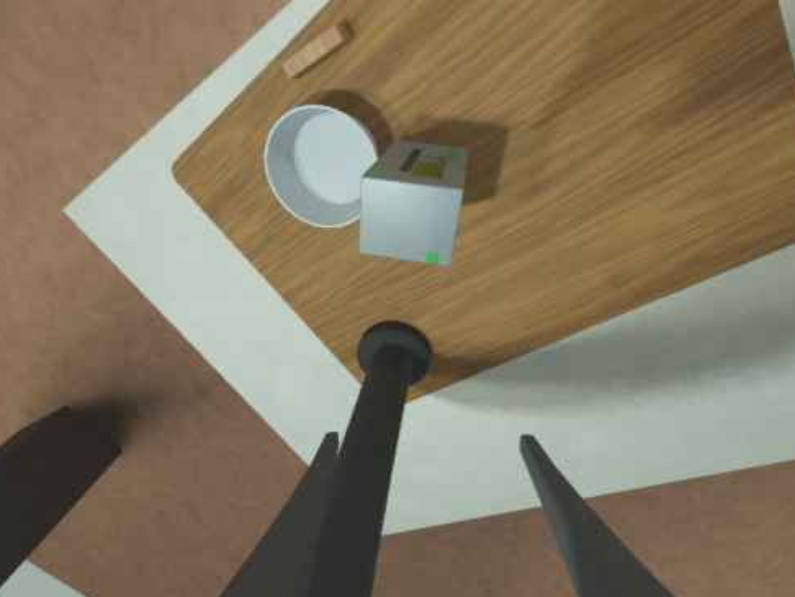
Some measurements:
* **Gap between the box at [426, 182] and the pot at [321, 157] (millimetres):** 5
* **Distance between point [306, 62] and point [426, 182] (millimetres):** 164
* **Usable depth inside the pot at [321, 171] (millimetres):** 41
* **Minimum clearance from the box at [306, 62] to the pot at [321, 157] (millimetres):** 26
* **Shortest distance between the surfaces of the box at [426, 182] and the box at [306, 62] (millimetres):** 83
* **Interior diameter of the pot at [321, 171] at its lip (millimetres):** 98
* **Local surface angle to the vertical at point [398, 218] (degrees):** 90
